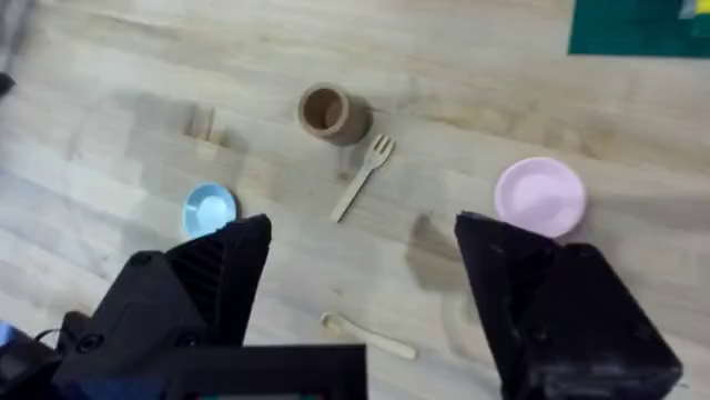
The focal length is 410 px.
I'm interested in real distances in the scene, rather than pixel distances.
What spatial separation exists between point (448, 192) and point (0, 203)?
716mm

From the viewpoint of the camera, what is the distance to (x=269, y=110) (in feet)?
1.660

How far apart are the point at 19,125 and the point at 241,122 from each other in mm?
424

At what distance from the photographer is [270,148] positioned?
50.1cm

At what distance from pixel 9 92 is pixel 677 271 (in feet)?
3.096

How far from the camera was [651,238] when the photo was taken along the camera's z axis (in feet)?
1.199

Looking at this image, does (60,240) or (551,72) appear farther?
(60,240)

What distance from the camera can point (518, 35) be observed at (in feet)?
1.364

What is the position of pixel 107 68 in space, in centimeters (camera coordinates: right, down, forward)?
(-37.6, -18.7, 60.2)

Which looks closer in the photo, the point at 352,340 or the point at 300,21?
the point at 352,340

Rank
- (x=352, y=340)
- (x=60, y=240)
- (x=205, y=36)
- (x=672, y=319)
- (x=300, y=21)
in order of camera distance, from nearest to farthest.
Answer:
(x=672, y=319) < (x=352, y=340) < (x=300, y=21) < (x=205, y=36) < (x=60, y=240)

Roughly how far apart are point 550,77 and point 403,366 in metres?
0.333

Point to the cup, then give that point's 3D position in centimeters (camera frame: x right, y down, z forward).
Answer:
(327, 113), at (-3.7, -9.3, 46.8)

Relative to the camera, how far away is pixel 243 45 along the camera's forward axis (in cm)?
52.6

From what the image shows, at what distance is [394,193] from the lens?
44.7 cm

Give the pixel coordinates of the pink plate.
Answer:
(539,195)

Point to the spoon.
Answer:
(368,336)

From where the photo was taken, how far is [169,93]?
1.839 ft

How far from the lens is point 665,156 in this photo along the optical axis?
0.367 meters

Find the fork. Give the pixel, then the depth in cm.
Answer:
[363, 177], 45.8 cm

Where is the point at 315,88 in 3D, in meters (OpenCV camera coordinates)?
(-0.046, -0.110, 0.422)
